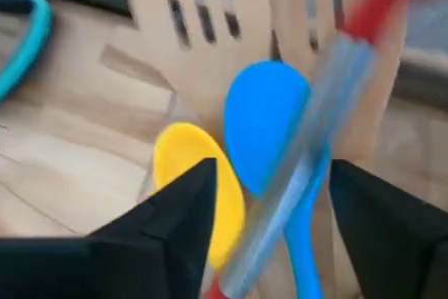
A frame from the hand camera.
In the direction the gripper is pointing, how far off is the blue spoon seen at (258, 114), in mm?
42
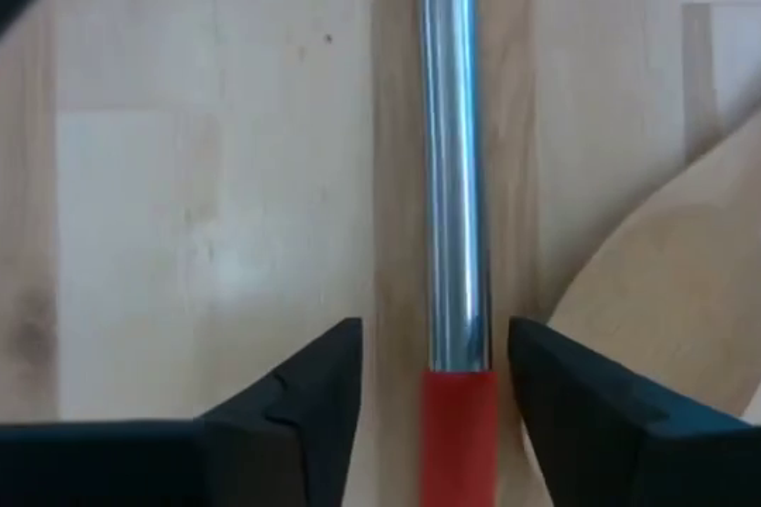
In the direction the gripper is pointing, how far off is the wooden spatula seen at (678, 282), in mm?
21
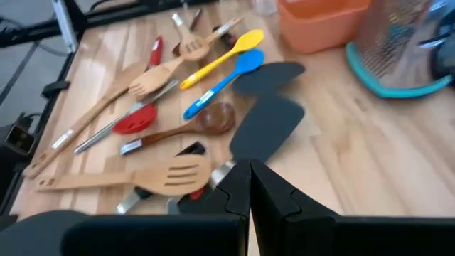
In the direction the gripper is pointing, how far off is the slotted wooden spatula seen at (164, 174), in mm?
175
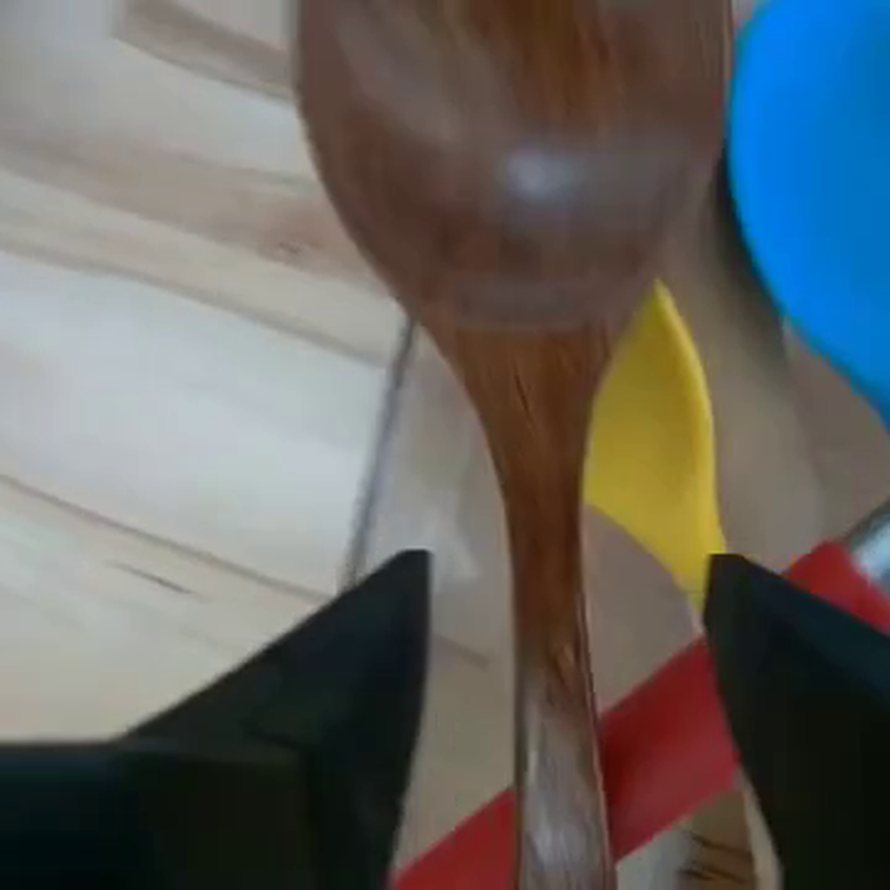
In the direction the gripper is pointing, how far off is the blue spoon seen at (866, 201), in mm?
32
